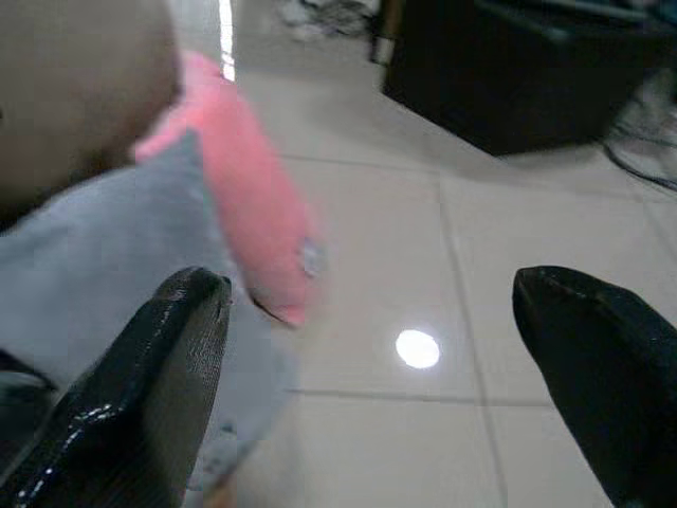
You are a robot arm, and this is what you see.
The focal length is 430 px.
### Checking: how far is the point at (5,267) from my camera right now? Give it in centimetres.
Close to 28.8 cm.

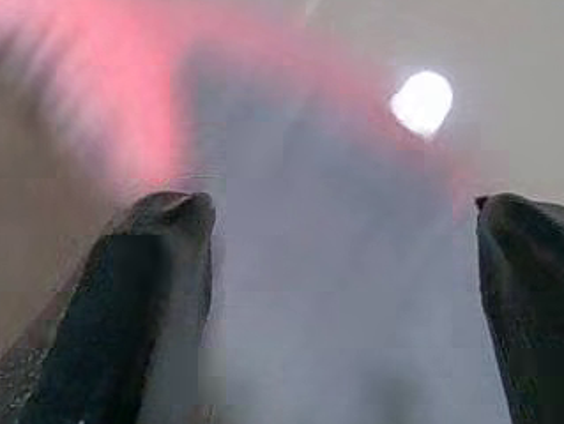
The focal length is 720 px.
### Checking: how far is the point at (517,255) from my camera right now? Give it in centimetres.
Close to 8.7 cm.

